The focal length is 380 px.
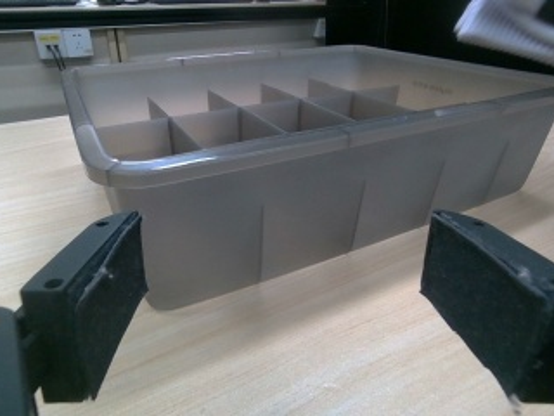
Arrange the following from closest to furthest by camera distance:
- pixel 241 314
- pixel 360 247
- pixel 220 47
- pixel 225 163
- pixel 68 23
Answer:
pixel 225 163 < pixel 241 314 < pixel 360 247 < pixel 68 23 < pixel 220 47

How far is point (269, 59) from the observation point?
38.0 centimetres

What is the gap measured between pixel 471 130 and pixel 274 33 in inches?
54.12

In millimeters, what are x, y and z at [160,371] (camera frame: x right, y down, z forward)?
(-48, 67, 149)

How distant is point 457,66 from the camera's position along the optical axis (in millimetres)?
331

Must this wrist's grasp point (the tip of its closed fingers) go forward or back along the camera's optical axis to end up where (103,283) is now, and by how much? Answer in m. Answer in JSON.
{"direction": "back", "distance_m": 0.041}

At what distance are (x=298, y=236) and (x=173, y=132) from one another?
13.5 centimetres

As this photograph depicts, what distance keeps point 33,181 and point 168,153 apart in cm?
11.9

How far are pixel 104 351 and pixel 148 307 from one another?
0.357 ft

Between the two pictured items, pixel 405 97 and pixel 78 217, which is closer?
pixel 78 217

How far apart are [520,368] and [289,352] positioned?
10.4cm

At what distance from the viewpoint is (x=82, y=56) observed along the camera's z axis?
120.3 centimetres

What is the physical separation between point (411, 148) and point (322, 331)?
0.102m

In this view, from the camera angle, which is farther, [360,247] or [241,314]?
[360,247]

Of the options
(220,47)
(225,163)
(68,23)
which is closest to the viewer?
(225,163)

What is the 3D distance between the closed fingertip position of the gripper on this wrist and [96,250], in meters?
0.054

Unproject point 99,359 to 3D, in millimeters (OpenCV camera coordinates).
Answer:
(-35, 30, 71)

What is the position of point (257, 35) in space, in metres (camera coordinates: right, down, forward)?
(-0.077, -0.650, 1.410)

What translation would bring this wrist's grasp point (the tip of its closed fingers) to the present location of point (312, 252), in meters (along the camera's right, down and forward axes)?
(0.018, 0.016, 0.089)

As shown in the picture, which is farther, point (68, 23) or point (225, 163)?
point (68, 23)

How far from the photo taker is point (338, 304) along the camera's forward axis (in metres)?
0.186

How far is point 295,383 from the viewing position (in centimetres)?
14.8

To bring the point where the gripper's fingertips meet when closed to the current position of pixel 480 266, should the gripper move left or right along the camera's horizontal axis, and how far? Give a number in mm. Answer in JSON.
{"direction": "right", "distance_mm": 40}

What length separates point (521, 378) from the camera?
0.224 feet

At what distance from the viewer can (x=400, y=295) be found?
19.4 cm

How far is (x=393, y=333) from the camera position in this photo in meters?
0.173

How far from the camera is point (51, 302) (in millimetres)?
61
